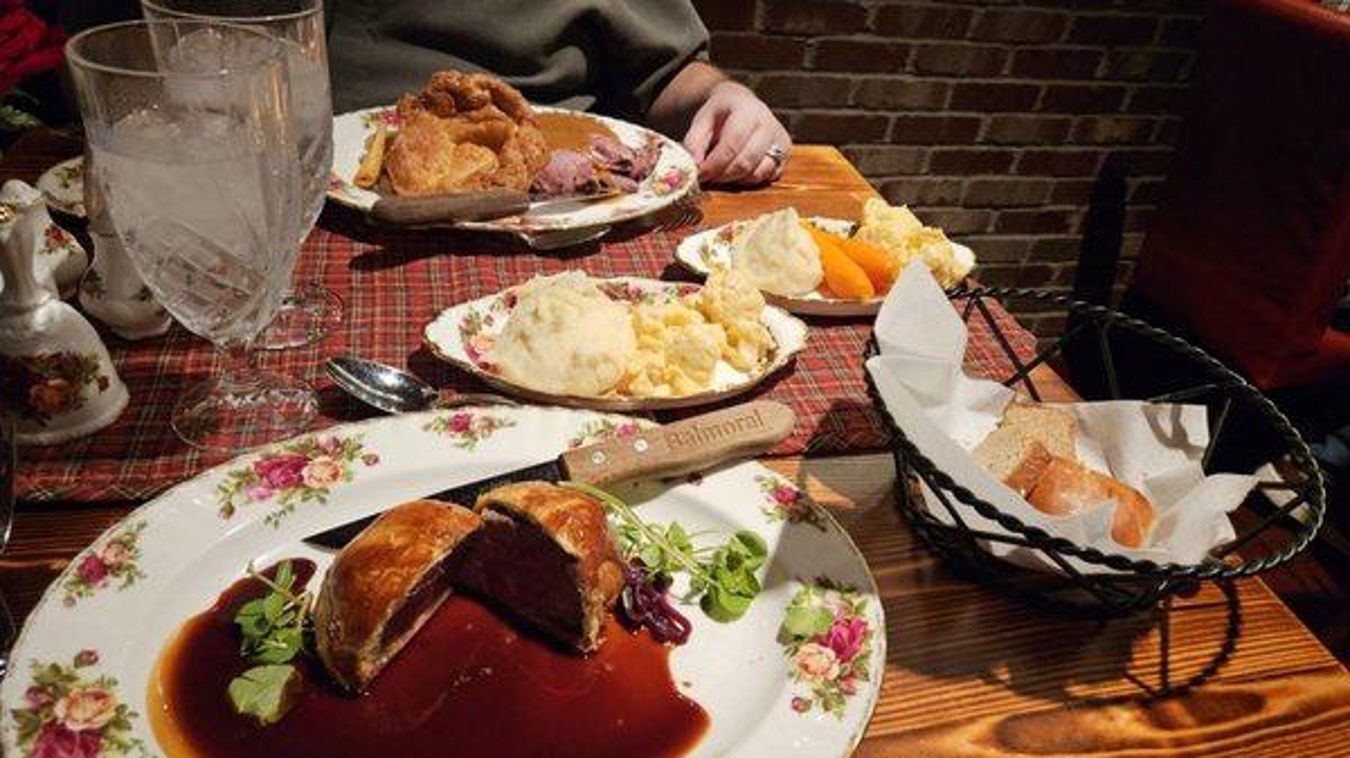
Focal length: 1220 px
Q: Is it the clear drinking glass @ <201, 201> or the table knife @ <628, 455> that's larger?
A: the table knife
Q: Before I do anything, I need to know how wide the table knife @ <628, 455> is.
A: 1.9 cm
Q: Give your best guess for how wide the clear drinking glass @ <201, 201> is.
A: 8.7 cm
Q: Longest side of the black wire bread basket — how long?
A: 21.4 cm
